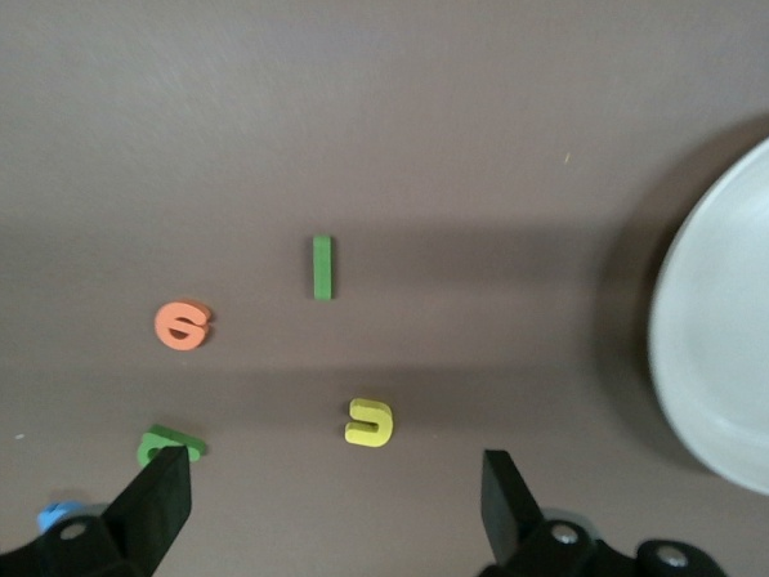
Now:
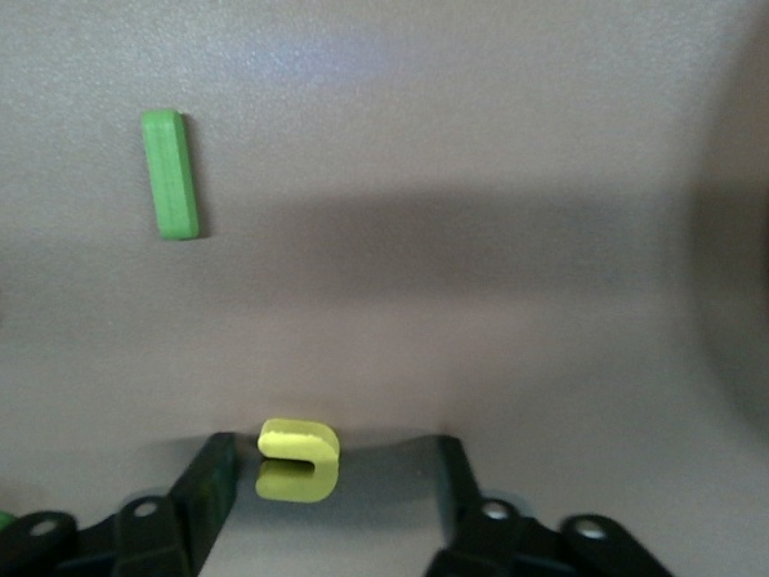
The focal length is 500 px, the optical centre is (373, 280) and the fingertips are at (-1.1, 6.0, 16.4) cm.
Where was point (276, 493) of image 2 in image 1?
[356, 440]
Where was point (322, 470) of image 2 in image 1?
[383, 429]
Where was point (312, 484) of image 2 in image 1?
[376, 436]
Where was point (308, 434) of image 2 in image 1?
[378, 408]
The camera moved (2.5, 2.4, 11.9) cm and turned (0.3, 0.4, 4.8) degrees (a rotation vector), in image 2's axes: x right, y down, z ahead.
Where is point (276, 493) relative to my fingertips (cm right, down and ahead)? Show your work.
Same point in image 1: (356, 440)
Lens distortion: small
Without the rotation = (356, 440) rotated by (-0.3, -0.4, -4.8) degrees = (366, 444)
Shift in x = 366 - 276 = 90 px
Pixels from centre = 366 - 373 = -7 px
Depth = (focal length * move right - pixels from centre * move ahead) / shift = (500 * 2.5 - (-7) * 11.9) / 90 = (1250 - (-83.3)) / 90 = 1333.3 / 90 = 14.8 cm
Right of the camera = (x - centre x) * depth / focal length = (276 - 373) * 14.8 / 500 = -2.9 cm
Down from the camera = (y - centre y) * depth / focal length = (493 - 280) * 14.8 / 500 = 6.3 cm
From the fingertips = (right, down, depth) - fingertips = (-2.9, 6.3, 14.8) - (-1.1, 6.0, 16.4) = (-1.8, 0.3, -1.6) cm
Between the fingers? yes
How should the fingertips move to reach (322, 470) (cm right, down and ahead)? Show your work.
Same point in image 1: (383, 429)
Lens distortion: small
Without the rotation = (383, 429) rotated by (-0.3, -0.4, -4.8) degrees = (392, 431)
Shift in x = 392 - 322 = 70 px
Pixels from centre = 392 - 373 = 19 px
Depth = (focal length * move right - pixels from centre * move ahead) / shift = (500 * 2.5 - 19 * 11.9) / 70 = (1250 - 226.1) / 70 = 1023.9 / 70 = 14.6 cm
Right of the camera = (x - centre x) * depth / focal length = (322 - 373) * 14.6 / 500 = -1.5 cm
Down from the camera = (y - centre y) * depth / focal length = (470 - 280) * 14.6 / 500 = 5.5 cm
From the fingertips = (right, down, depth) - fingertips = (-1.5, 5.5, 14.6) - (-1.1, 6.0, 16.4) = (-0.4, -0.5, -1.8) cm
Between the fingers? yes
